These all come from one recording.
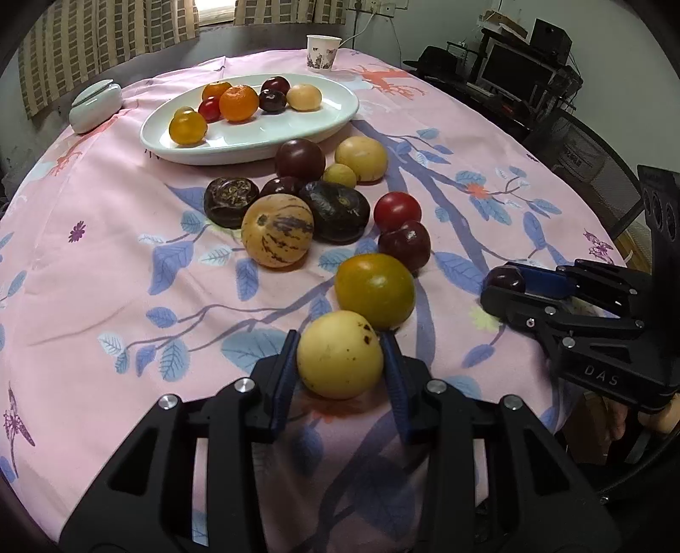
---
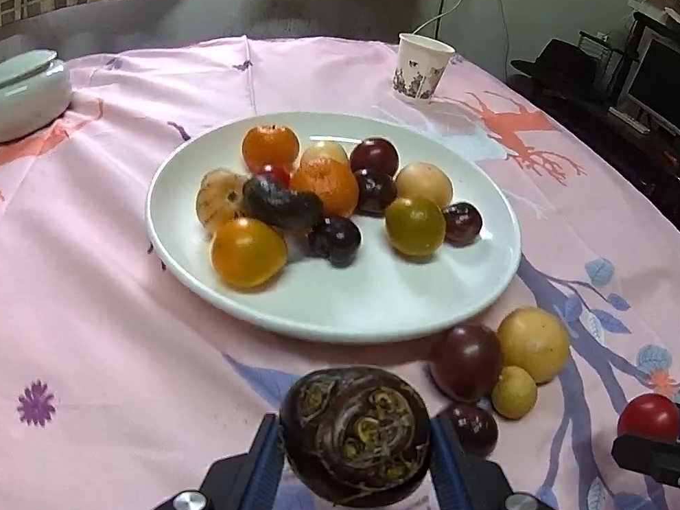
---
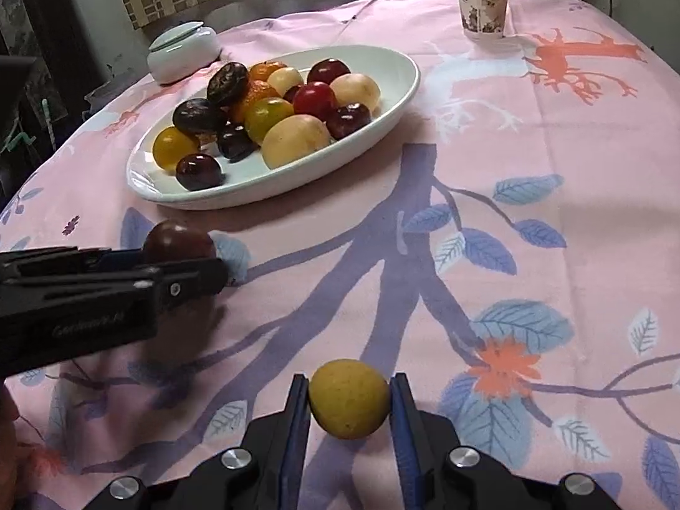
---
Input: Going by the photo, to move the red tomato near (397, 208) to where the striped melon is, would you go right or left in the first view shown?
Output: left
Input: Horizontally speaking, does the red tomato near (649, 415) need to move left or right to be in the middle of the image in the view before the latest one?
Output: left
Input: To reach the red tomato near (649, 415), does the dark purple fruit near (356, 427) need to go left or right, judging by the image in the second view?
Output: right
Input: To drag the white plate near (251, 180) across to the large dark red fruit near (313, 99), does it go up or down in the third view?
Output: up
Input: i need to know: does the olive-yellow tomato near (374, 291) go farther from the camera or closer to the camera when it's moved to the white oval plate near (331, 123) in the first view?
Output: farther
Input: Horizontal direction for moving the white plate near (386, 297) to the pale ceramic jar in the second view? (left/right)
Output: left
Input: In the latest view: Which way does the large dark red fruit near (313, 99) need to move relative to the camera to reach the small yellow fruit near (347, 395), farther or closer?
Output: closer
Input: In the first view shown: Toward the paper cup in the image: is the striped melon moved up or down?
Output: up
